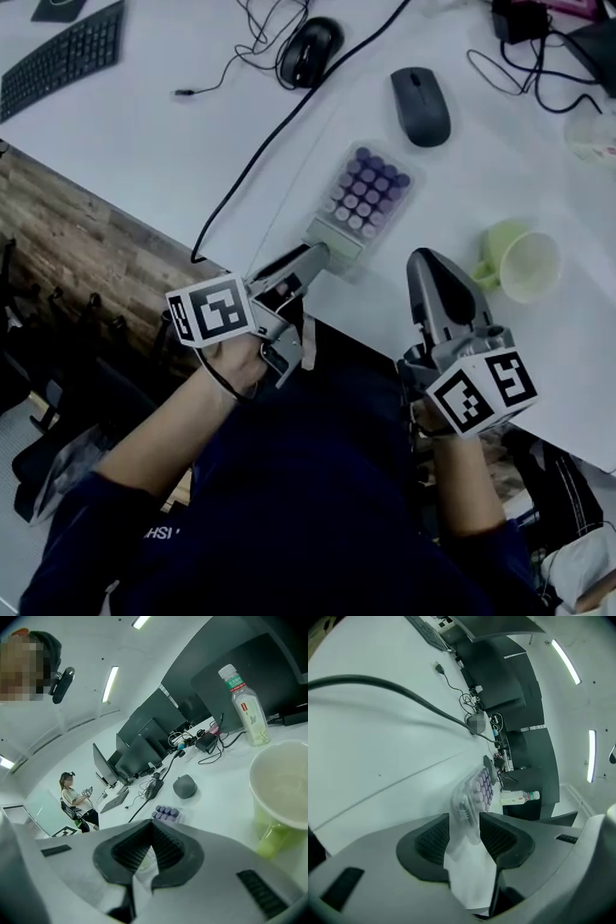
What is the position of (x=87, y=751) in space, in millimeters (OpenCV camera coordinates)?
(-2322, -651, 2696)

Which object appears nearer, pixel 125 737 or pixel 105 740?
pixel 125 737

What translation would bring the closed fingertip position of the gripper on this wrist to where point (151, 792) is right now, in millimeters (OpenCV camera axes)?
(-2, 31, 238)

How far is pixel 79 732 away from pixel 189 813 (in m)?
4.102

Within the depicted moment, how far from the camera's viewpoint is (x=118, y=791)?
3.129 ft

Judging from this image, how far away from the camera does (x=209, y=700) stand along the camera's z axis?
24.1 cm

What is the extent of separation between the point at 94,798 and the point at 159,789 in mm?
2911

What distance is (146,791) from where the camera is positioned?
369mm

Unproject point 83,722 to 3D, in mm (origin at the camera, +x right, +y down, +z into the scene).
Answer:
(-2814, -1913, 2852)

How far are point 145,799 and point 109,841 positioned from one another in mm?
339

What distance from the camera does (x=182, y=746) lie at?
1.664 ft

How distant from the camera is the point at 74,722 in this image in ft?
8.439

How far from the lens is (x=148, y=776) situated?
2.039 ft

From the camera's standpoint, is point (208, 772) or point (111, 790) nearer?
point (208, 772)

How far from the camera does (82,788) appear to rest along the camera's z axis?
2343 mm

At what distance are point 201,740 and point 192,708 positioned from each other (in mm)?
336

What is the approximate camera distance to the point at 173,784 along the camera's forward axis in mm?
276

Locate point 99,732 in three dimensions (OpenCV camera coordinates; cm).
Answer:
(-211.3, -147.9, 308.5)

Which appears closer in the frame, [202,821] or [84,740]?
[202,821]

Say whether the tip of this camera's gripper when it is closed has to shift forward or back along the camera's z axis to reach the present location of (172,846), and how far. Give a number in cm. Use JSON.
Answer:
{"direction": "back", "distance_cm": 4.8}

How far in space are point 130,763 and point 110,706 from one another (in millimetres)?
4181

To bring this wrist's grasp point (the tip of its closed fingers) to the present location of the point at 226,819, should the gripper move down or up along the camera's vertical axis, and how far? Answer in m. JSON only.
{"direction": "down", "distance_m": 0.025}

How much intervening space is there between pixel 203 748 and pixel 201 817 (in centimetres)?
25.4

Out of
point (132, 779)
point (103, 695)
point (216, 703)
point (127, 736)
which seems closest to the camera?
point (216, 703)

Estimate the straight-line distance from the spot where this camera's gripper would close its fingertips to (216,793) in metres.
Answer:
0.159

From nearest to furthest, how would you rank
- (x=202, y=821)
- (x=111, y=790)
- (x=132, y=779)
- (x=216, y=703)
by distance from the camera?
(x=202, y=821) < (x=216, y=703) < (x=132, y=779) < (x=111, y=790)

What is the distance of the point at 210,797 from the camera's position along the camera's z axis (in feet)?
0.575
